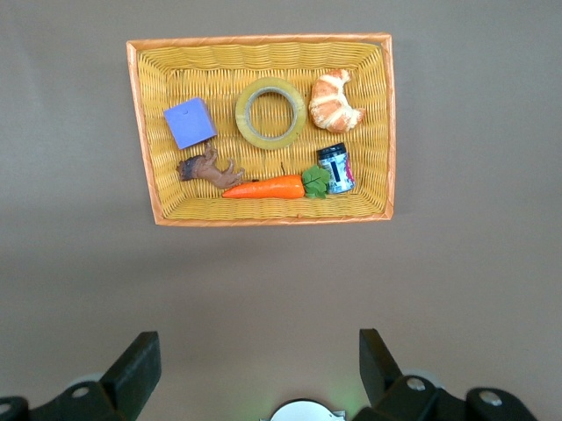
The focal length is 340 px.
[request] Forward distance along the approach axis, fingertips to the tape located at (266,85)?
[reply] about 395 mm
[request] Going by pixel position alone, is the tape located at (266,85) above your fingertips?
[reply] yes
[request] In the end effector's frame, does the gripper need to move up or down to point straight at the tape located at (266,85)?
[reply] up
